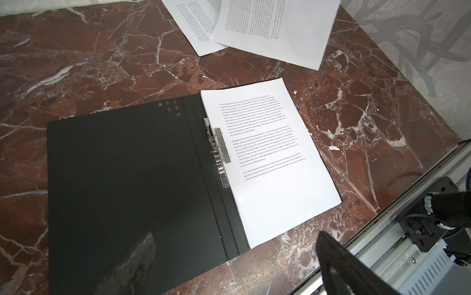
How far forward until the jaws are level with the files @ <270, 163>? Answer in a sentence. Answer: The fingertips would come level with the files @ <270, 163> after a forward move of 22.4cm.
from the fingertips, is the folder @ <127, 179> under 10cm away Answer: nope
Would you need to slide right to line up with the files @ <270, 163>? Answer: yep
Looking at the image, is the metal spine clip @ <219, 151> situated on the gripper's left or right? Tell me briefly. Answer: The metal spine clip @ <219, 151> lies to the gripper's left.
